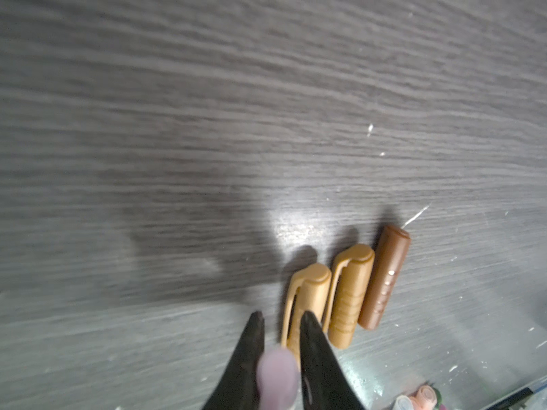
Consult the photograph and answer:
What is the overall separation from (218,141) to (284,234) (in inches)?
1.68

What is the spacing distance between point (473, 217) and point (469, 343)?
17.6 cm

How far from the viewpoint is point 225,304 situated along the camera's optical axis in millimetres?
99

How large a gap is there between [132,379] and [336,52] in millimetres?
141

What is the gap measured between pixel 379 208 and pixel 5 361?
14.6cm

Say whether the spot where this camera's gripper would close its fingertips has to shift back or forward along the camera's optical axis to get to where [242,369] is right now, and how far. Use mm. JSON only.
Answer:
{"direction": "back", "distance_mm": 31}

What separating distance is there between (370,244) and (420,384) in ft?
0.71

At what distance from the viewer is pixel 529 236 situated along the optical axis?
16.7cm

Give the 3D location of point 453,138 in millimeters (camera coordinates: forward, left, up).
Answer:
(99, -80, 28)

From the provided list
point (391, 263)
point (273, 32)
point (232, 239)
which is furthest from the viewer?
point (391, 263)

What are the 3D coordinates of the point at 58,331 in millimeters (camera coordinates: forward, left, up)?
(80, 72, -40)

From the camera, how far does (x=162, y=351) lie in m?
0.10

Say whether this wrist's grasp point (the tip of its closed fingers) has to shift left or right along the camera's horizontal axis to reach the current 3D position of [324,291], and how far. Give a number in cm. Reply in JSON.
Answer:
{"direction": "right", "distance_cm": 2.0}

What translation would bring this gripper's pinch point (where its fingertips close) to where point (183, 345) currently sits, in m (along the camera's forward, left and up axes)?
(0.005, 0.041, -0.010)

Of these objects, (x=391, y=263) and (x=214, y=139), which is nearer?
(x=214, y=139)

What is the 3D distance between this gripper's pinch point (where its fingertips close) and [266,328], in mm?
21

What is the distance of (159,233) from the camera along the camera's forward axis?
7.6cm

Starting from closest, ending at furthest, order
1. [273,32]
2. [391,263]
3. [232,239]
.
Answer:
1. [273,32]
2. [232,239]
3. [391,263]

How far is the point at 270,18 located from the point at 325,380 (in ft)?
0.30

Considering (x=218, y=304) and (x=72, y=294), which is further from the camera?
(x=218, y=304)

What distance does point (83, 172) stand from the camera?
6.1cm

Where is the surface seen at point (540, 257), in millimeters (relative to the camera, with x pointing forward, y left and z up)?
(193, -230, -42)

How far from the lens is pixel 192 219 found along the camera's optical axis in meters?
0.08

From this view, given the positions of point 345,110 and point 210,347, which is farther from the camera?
point 210,347

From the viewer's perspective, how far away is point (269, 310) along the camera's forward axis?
0.11 metres

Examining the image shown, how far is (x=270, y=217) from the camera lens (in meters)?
0.09

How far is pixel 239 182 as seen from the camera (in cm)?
7.7
